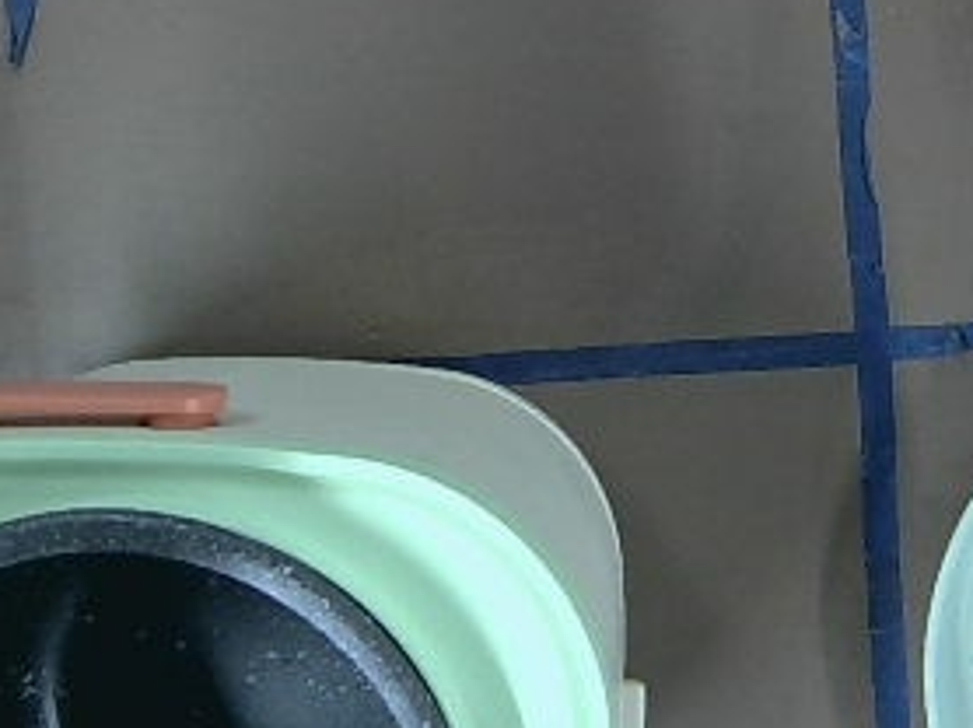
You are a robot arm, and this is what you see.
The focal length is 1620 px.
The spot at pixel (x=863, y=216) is zero millimetres above the table.
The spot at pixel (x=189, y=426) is one hundred forty-five millimetres above the table.
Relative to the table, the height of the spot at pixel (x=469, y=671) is one hundred seventy-seven millimetres.
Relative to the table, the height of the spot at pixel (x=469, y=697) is one hundred seventy-eight millimetres.
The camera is four hundred seventy-seven millimetres above the table.
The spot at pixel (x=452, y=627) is one hundred seventy-seven millimetres above the table.
